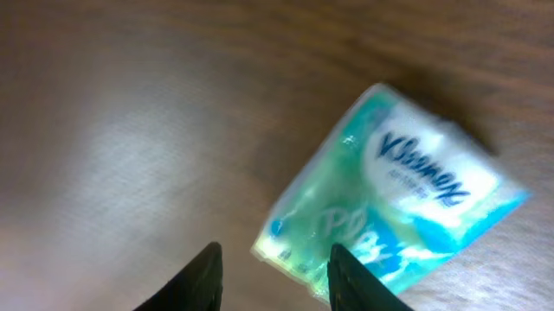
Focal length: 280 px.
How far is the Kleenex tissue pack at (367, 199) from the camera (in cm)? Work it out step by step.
Physical size ≈ 6.0 cm
Opposite edges: (312, 157), (446, 260)
Size in the image = √((446 − 312)² + (260 − 157)²) = 169 px
Depth = focal length × physical size / size in the image = 280 × 6.0 / 169 = 9.9 cm
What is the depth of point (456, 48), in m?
0.091
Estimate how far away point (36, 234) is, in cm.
21.6
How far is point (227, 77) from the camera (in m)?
0.122
